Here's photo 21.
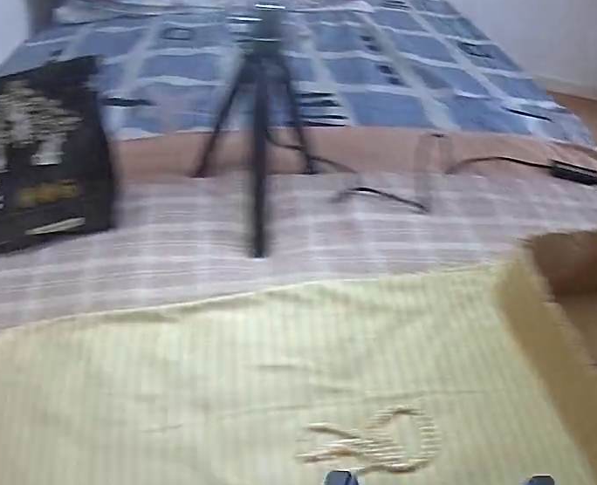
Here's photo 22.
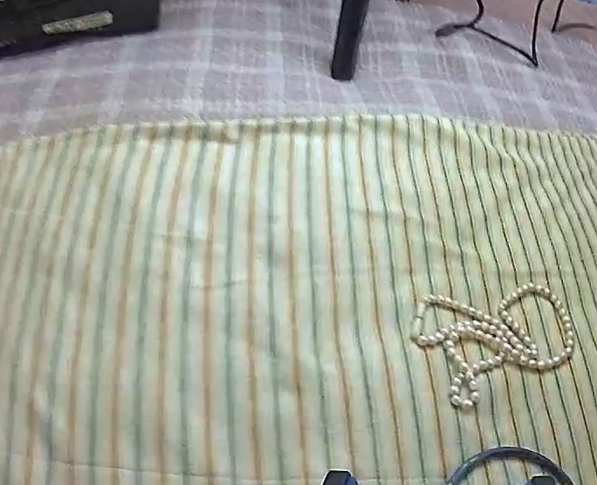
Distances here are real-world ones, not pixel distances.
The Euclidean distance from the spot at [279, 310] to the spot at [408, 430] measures 74mm.
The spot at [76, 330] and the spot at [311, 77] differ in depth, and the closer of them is the spot at [76, 330].
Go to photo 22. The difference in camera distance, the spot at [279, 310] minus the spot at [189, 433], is 35mm.
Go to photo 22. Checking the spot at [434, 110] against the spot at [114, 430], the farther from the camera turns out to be the spot at [434, 110].
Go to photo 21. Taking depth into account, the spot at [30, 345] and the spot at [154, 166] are 243mm apart.
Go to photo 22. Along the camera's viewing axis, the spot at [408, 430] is 201mm out.
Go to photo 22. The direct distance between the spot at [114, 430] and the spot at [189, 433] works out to 30mm.
